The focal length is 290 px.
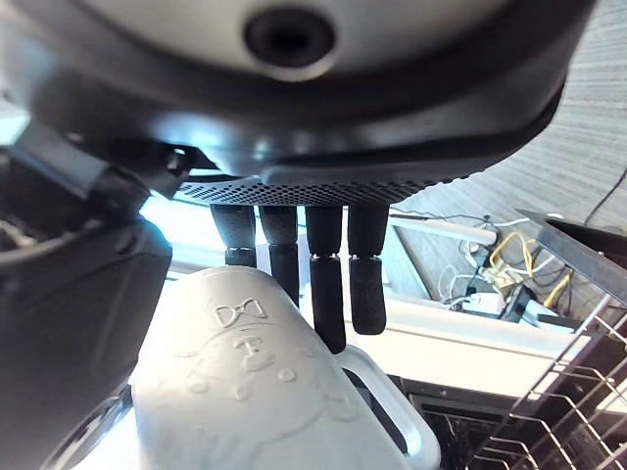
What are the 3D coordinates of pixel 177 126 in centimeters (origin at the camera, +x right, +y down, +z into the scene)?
(-2.4, -2.1, 5.2)

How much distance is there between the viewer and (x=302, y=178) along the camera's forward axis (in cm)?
6.6

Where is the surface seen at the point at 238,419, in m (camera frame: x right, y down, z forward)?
(-0.017, 0.040, 0.069)

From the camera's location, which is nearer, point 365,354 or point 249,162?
point 249,162

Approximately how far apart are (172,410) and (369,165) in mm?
74

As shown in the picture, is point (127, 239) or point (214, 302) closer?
point (127, 239)

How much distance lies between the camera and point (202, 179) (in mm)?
81

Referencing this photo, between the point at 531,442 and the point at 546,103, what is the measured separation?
42.9 centimetres

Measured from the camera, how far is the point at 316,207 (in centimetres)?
12.2

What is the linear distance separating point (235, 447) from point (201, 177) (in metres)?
0.07

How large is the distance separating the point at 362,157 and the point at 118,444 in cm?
14.0

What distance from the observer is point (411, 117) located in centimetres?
5.2

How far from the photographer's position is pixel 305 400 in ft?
0.24

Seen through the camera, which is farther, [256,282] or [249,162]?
[256,282]

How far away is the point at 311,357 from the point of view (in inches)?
3.38

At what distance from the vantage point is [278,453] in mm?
64

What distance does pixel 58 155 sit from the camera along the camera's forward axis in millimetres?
52
